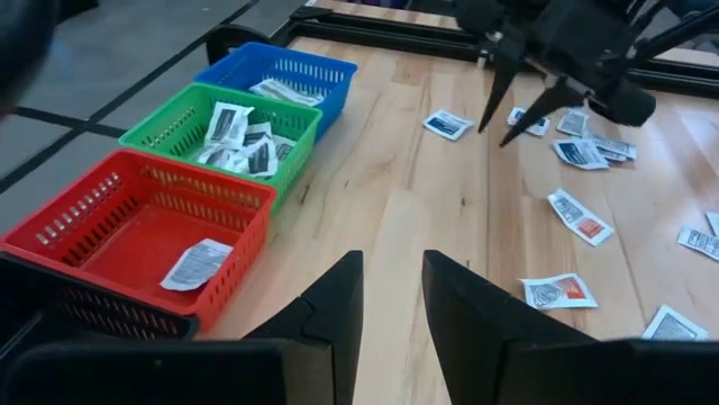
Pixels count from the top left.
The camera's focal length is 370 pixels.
[request] State which way the green bin near x=170, y=117 must move sideways for it to be horizontally centred in the photo. Answer in JSON.
[reply] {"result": "right"}
[request] Hey, in this wrist-cam shot, is the blue bin near x=242, y=68 down or up from the red bin near x=67, y=219? Answer in JSON.
[reply] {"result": "up"}
[request] Looking across the image horizontally, which side of the gripper fingers is the red bin near x=67, y=219 on? Answer in JSON.
[reply] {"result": "left"}
[request] The red bin near x=67, y=219 doesn't move. Which direction in the frame, up or down, does the green bin near x=170, y=117 have to travel to reach it? Answer in JSON.
[reply] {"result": "down"}
[request] Measured from the camera, is the red bin near x=67, y=219 farther or closer than the blue bin near x=242, y=68? Answer in JSON.
[reply] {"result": "closer"}
[request] Direction check: does moving the blue bin near x=242, y=68 to the red bin near x=67, y=219 mean going left or right in the image? Answer in JSON.
[reply] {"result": "left"}
